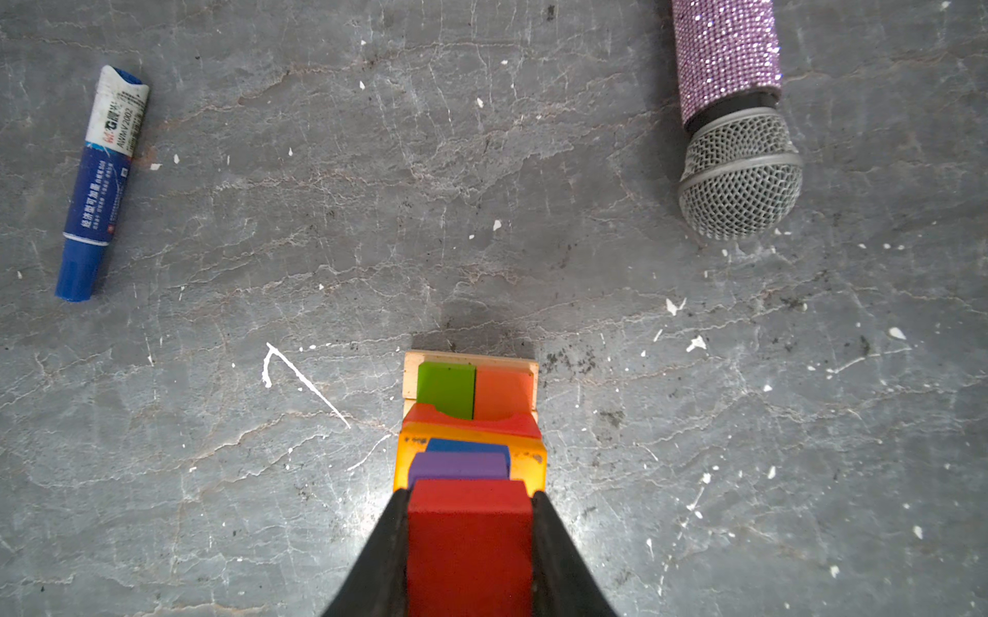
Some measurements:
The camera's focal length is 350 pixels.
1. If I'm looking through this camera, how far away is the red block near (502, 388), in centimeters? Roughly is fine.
18 cm
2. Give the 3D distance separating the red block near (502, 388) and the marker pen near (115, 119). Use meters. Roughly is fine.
0.26 m
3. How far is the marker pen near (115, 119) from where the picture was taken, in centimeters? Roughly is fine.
20 cm
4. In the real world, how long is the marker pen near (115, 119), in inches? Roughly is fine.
5 in
